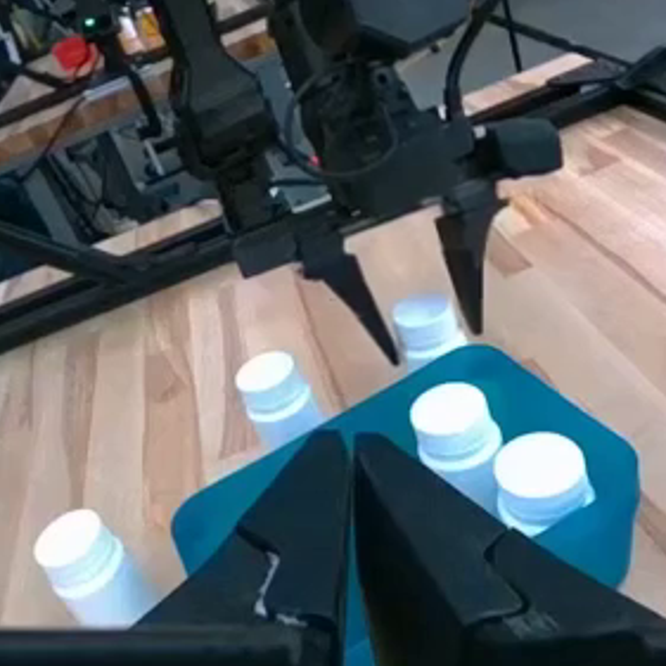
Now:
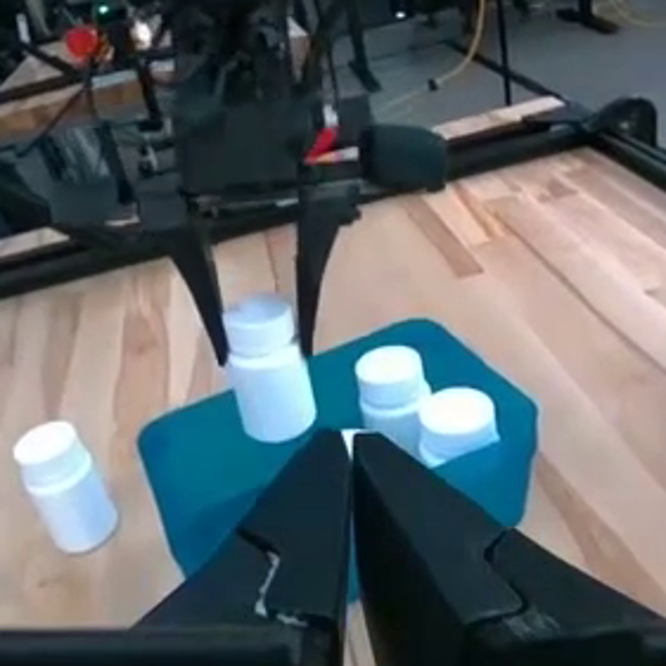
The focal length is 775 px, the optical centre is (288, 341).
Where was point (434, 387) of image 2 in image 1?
[507, 433]
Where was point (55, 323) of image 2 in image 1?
[72, 371]
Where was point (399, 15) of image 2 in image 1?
out of view
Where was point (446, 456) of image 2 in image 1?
[537, 522]
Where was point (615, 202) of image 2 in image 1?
out of view
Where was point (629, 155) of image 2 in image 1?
out of view
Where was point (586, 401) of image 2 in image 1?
out of view
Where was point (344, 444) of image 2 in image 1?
on the gripper
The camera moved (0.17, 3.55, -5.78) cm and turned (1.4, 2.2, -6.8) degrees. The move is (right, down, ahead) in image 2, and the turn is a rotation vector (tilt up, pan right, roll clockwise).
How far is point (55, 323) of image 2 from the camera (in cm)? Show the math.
In image 1: (72, 371)
Lens distortion: small
With the camera's turn undone = (72, 371) rotated by (-1.4, -2.2, 6.8) degrees = (36, 363)
Shift in y = 363 − 323 = 40 px
Pixels from centre = 363 − 341 = 22 px
Depth = (focal length × move down − pixels from centre × move ahead) ÷ shift = (775 × 3.55 − 22 × (-5.78)) ÷ 40 = (2751.25 − (-127.16)) ÷ 40 = 2878.41 ÷ 40 = 72.0 cm
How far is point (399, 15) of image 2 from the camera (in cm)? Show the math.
In image 1: out of view, so can't triangulate
Estimated depth ≈ 455.0 cm
